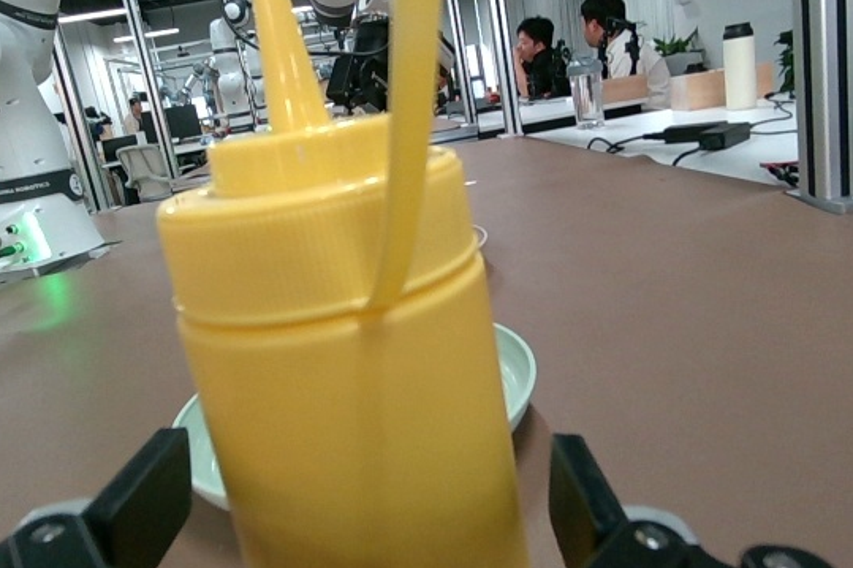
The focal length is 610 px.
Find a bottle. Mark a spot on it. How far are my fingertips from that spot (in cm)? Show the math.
Where the fingertips would meet: at (376, 447), depth ≈ 16.4 cm
Bottle: at (358, 423), depth ≈ 10.1 cm
Ahead = object depth - fingertip depth = 10.1 - 16.4 = -6.3 cm
Right of the fingertips ≈ 0.1 cm
Down from the fingertips ≈ -2.7 cm
Distance = sqrt(ahead^2 + right^2 + down^2) = sqrt((-6.3)^2 + 0.1^2 + (-2.7)^2) = 6.9 cm
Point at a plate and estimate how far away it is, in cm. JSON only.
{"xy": [513, 348], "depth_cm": 35.7}
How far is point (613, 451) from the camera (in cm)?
28.3
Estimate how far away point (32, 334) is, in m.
0.631
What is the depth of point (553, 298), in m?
0.484
